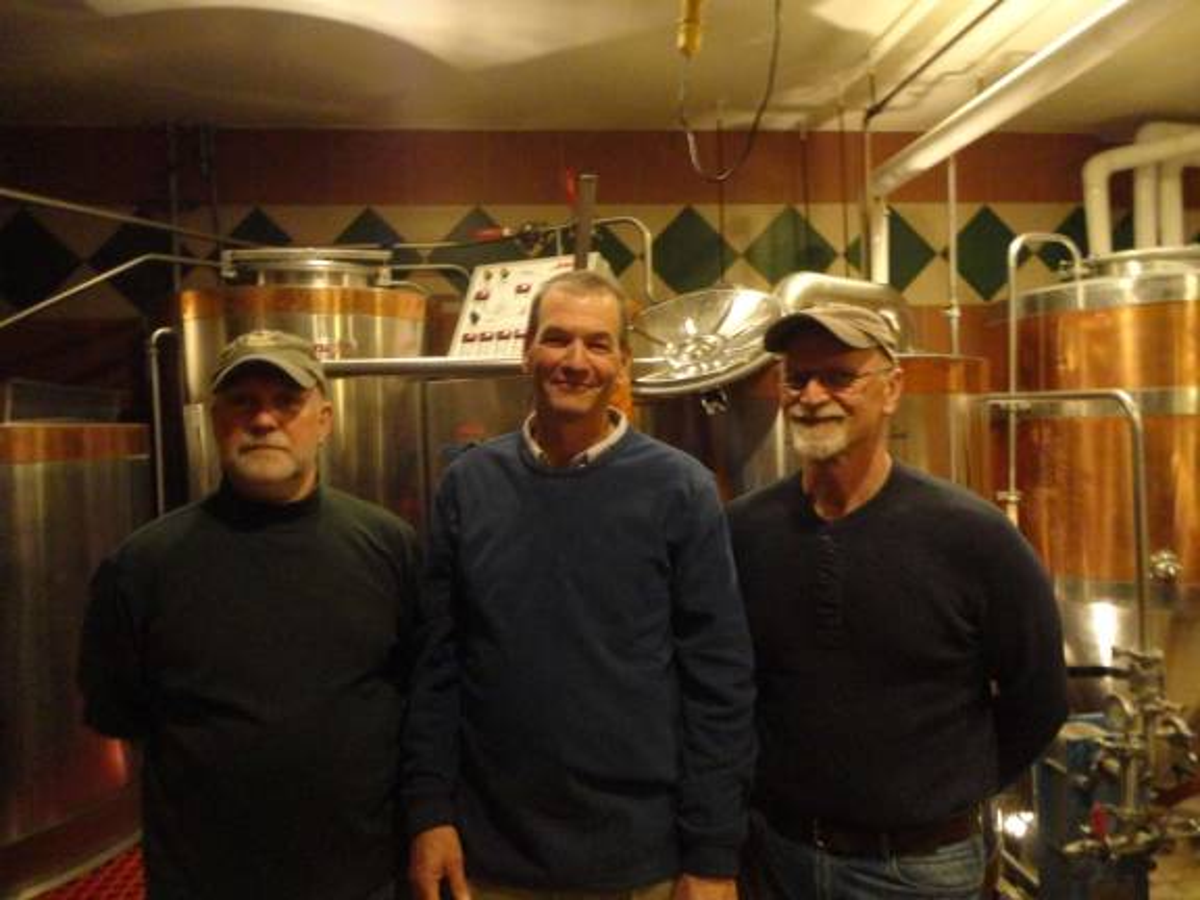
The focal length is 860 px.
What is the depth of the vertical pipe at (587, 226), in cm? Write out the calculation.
Opposite edges: (588, 173), (579, 268)
Real size ≈ 25.7 cm
Size in the image = √((588 − 579)² + (268 − 173)²) = 95 px
Depth = focal length × real size / size in the image = 860 × 25.7 / 95 = 232.7 cm
